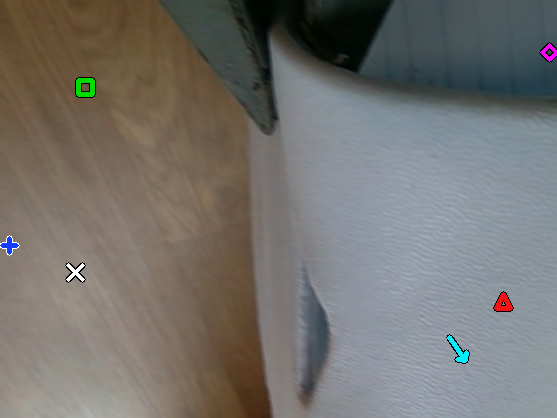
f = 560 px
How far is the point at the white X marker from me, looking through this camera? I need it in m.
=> 0.636 m.
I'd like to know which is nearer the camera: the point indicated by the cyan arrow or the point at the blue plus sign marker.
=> The point indicated by the cyan arrow.
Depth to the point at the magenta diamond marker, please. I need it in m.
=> 0.119 m.
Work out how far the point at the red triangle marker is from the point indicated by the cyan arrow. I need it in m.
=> 0.011 m.
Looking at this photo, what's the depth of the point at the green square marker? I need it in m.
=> 0.537 m.
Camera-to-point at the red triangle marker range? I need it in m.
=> 0.074 m.
